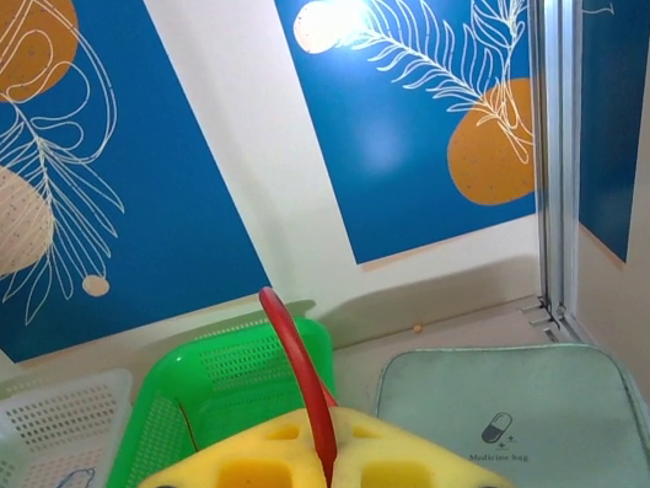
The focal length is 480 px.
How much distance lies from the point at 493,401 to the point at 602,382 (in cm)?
10.5

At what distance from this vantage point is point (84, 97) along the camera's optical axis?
1.719 ft

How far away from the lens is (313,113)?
0.556 meters

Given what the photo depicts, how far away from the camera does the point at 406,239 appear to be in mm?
659

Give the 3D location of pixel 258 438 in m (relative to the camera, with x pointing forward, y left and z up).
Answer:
(0.077, 0.011, -0.032)

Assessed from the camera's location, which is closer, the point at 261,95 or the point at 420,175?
the point at 261,95

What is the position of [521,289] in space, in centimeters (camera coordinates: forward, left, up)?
(72.6, -29.6, -6.9)

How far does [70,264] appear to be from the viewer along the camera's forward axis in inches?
25.01

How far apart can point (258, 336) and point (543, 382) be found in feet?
1.192

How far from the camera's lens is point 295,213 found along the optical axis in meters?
0.623

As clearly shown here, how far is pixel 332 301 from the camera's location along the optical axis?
70.6 cm

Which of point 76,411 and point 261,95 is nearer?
point 261,95

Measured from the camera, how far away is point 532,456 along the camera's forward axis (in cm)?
43.1

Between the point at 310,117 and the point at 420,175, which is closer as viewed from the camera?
the point at 310,117

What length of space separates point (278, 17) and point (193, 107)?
13.3 centimetres

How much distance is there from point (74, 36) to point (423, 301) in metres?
0.550

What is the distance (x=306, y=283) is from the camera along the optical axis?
68.4cm

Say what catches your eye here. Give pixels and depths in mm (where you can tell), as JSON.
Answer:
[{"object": "pale bag", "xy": [520, 421], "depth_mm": 464}, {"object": "red cable", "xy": [296, 353]}]
